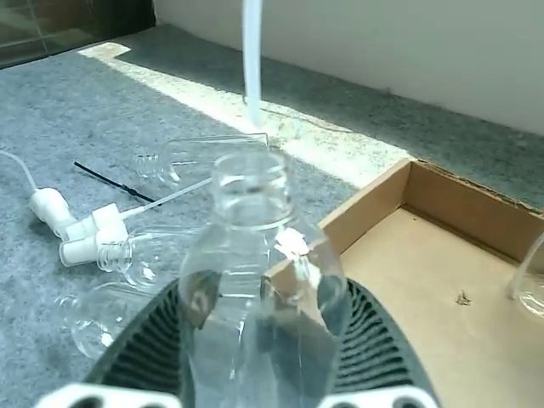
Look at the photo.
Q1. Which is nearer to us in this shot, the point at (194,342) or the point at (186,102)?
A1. The point at (194,342).

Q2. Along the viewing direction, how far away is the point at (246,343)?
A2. 10.2 cm.

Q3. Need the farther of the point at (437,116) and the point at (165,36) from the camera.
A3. The point at (165,36).

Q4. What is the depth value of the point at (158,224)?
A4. 29.3 cm.

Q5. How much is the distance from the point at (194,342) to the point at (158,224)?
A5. 20.8 cm.

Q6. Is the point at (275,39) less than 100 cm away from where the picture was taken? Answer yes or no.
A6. Yes.

